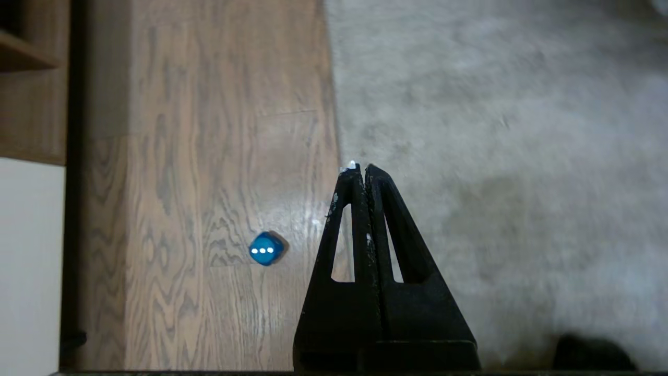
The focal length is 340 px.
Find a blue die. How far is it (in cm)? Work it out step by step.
Location: (265, 249)
Opposite edges: (256, 260), (276, 236)
Apparent span = √((276 − 256)² + (260 − 236)²) = 31 px
True span ≈ 5.6 cm
Depth = focal length × true span ÷ apparent span = 340 × 5.6 ÷ 31 = 61.4 cm
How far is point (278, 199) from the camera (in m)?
0.674
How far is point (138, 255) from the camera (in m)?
0.702
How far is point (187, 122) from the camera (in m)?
0.708
